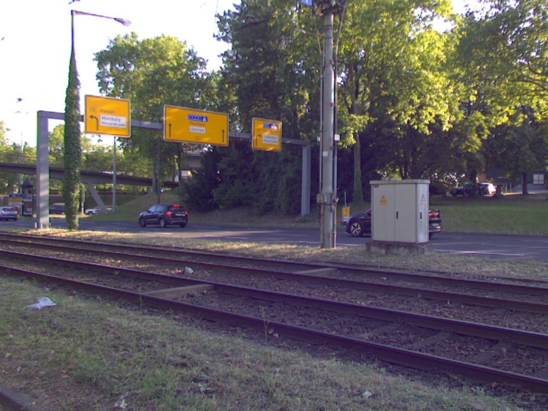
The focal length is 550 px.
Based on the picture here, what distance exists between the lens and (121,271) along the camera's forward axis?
38.9 ft

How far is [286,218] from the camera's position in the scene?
141 feet

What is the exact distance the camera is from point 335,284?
1009 cm

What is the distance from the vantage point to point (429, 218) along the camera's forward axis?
1295 centimetres

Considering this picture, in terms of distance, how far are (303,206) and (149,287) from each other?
30244mm

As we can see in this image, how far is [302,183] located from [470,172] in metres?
14.7

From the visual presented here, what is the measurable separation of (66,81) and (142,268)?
1540 cm

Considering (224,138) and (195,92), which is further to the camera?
(195,92)

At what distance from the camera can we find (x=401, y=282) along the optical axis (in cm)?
1053

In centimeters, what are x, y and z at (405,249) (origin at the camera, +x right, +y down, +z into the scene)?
(307, 100, 1272)

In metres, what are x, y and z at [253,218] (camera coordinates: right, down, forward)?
(-1.61, 1.06, 45.49)

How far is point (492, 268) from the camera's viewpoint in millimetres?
10758

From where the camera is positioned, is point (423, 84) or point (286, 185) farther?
point (286, 185)

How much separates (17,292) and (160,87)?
46.7 meters

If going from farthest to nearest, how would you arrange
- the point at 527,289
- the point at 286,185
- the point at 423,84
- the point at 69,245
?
the point at 286,185, the point at 423,84, the point at 69,245, the point at 527,289

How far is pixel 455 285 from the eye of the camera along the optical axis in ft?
32.4

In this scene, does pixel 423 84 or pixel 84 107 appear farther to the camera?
pixel 423 84

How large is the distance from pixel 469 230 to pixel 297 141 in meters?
19.6

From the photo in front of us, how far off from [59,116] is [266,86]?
66.9ft

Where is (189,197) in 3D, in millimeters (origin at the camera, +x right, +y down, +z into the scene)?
(-7844, -767, 52517)

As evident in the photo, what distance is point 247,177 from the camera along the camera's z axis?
50210mm

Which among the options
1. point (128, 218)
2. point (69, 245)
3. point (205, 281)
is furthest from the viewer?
point (128, 218)

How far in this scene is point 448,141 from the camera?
48.0 meters
